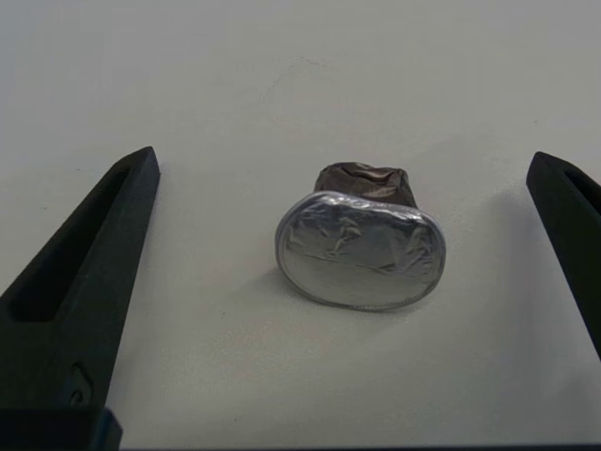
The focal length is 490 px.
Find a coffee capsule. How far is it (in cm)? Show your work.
Location: (361, 248)
Endpoints: (279, 224), (444, 249)
Span in the image = √((444 − 279)² + (249 − 224)²) = 167 px
True span ≈ 3.4 cm
Depth = focal length × true span ÷ span in the image = 490 × 3.4 ÷ 167 = 10.0 cm
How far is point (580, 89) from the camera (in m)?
0.153
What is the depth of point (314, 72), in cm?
14.8
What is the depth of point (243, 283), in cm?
11.9
